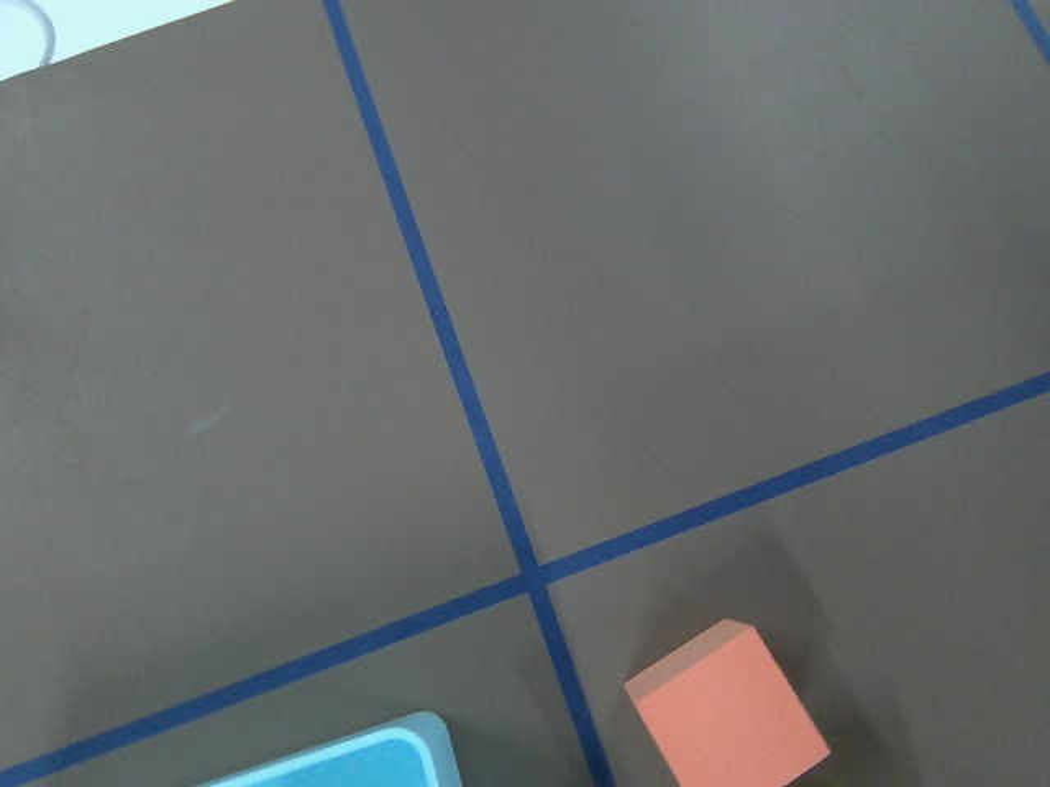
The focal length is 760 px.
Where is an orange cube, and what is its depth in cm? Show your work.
Pixel: (724, 714)
Opposite edges: (665, 757), (786, 682)
Span in the image = sqrt((786 - 665)^2 + (757 - 682)^2) = 142 px
Actual span: about 6.4 cm
Depth = focal length * actual span / span in the image = 760 * 6.4 / 142 = 34.3 cm
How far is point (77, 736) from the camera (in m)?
0.399
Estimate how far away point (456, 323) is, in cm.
44.3
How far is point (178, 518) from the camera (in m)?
0.423
